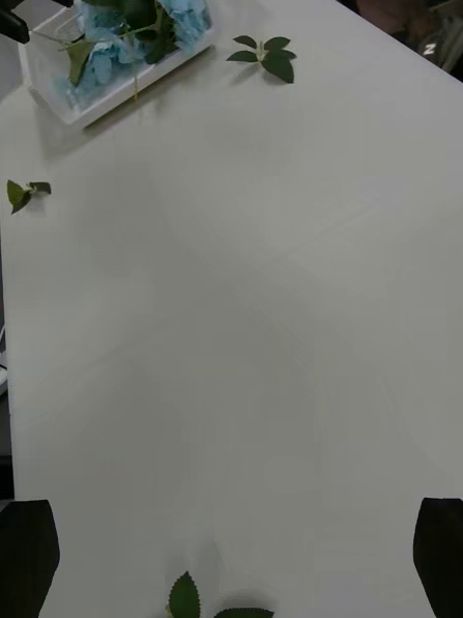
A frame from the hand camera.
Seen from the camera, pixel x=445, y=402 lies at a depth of 36.3 cm.
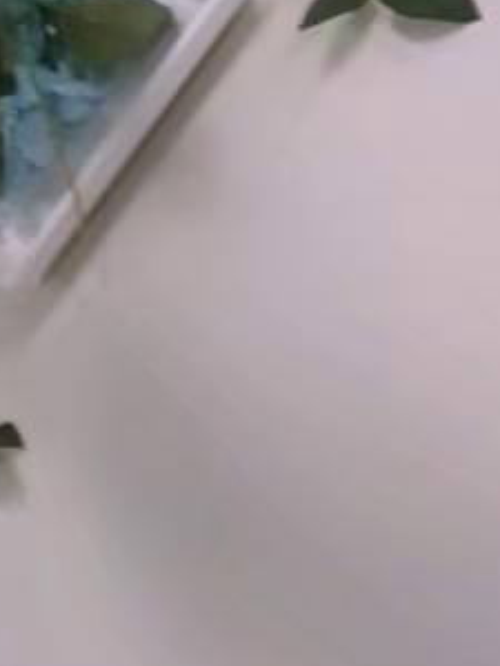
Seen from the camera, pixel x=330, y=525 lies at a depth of 50.6 cm.
